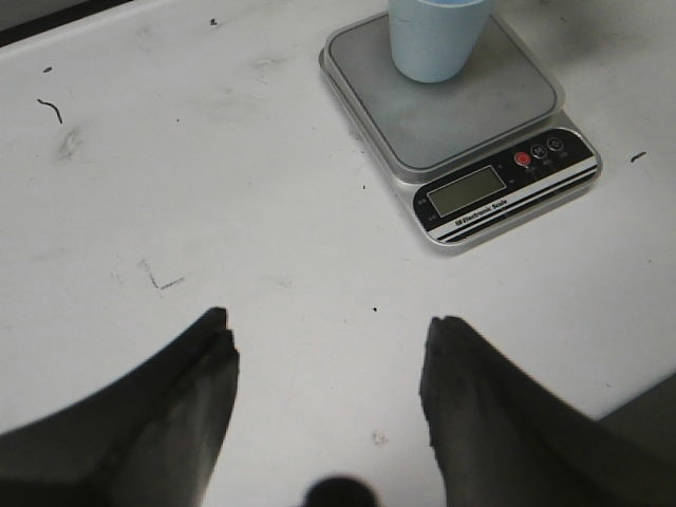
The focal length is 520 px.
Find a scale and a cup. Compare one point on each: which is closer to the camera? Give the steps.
Scale: at (480, 152), depth ≈ 37.5 cm
Cup: at (435, 34), depth ≈ 33.5 cm
Comparison: 33.5 < 37.5
Closer to the camera: cup
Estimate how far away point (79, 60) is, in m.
0.454
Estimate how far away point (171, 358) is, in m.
0.094
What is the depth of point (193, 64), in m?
0.451
